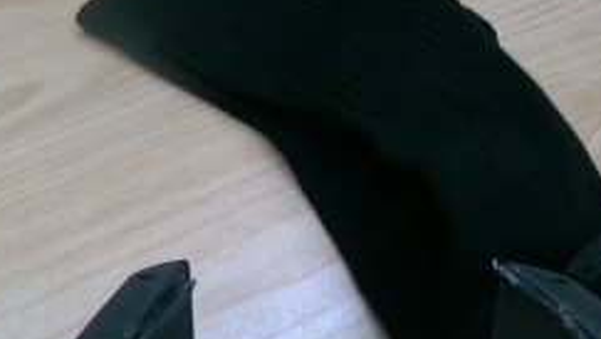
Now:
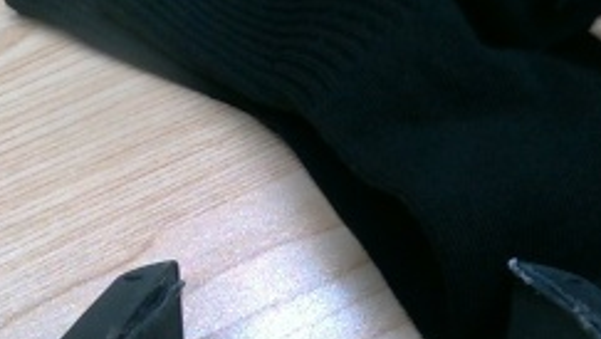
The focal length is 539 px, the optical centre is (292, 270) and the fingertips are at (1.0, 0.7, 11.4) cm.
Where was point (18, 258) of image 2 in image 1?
[28, 301]
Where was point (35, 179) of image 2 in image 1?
[42, 230]
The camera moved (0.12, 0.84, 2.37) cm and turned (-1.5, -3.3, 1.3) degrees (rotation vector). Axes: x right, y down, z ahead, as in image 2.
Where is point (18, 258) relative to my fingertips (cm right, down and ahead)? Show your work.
Same point in image 1: (28, 301)
Lens distortion: small
Without the rotation = (28, 301) rotated by (1.5, 3.3, -1.3) degrees = (66, 292)
Shift in x = 66 − 18 = 48 px
Pixels from centre = 66 − 292 = -226 px
Depth = (focal length × move right − pixels from centre × move ahead) / shift = (539 × 0.12 − (-226) × 2.37) / 48 = (64.68 − (-535.62)) / 48 = 600.3 / 48 = 12.5 cm
Right of the camera = (x − centre x) × depth / focal length = (18 − 292) × 12.5 / 539 = -6.4 cm
Down from the camera = (y − centre y) × depth / focal length = (258 − 270) × 12.5 / 539 = -0.3 cm
From the fingertips = (right, down, depth) − fingertips = (-6.4, -0.3, 12.5) − (1.0, 0.7, 11.4) = (-7.4, -1.0, 1.1) cm
Is that point where the fingertips would close? no
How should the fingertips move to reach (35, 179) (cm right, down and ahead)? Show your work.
Same point in image 1: (42, 230)
Lens distortion: small
Without the rotation = (42, 230) rotated by (1.5, 3.3, -1.3) degrees = (77, 222)
Shift in y = 222 − 179 = 43 px
Pixels from centre = 222 − 270 = -48 px
Depth = (focal length × move down − pixels from centre × move ahead) / shift = (539 × 0.84 − (-48) × 2.37) / 43 = (452.76 − (-113.76)) / 43 = 566.52 / 43 = 13.2 cm
Right of the camera = (x − centre x) × depth / focal length = (35 − 292) × 13.2 / 539 = -6.3 cm
Down from the camera = (y − centre y) × depth / focal length = (179 − 270) × 13.2 / 539 = -2.2 cm
From the fingertips = (right, down, depth) − fingertips = (-6.3, -2.2, 13.2) − (1.0, 0.7, 11.4) = (-7.3, -2.9, 1.8) cm
Is that point where the fingertips would close? no
